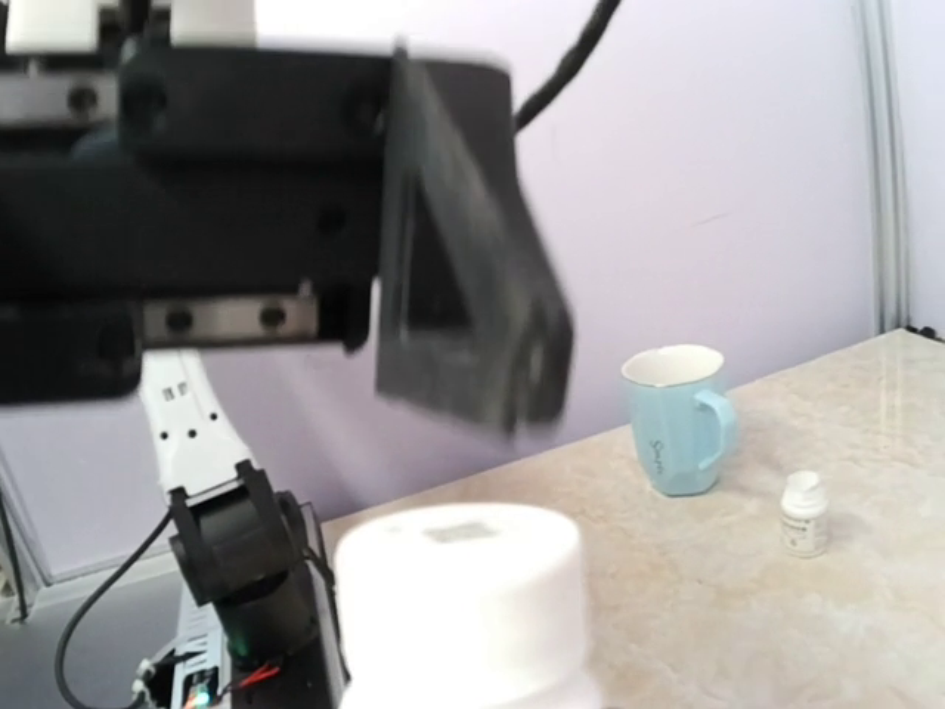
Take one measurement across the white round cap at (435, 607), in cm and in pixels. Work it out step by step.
Actual size ≈ 2.3 cm
Opposite edges: (340, 615), (583, 596)
Apparent size = sqrt((583 - 340)^2 + (615 - 596)^2) = 244 px
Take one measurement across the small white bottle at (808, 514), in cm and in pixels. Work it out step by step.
Actual size ≈ 3.1 cm
Opposite edges: (781, 514), (826, 514)
Apparent size = 826 - 781 = 45 px
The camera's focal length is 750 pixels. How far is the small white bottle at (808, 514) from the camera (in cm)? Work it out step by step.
Distance from the camera = focal length * actual size / apparent size = 750 * 3.1 / 45 = 51.7 cm
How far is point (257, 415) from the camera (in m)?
0.71
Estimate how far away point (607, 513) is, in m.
0.62
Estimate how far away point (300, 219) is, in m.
0.14
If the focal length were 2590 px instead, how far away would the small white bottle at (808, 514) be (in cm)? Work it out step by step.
Distance from the camera = focal length * actual size / apparent size = 2590 * 3.1 / 45 = 178.4 cm
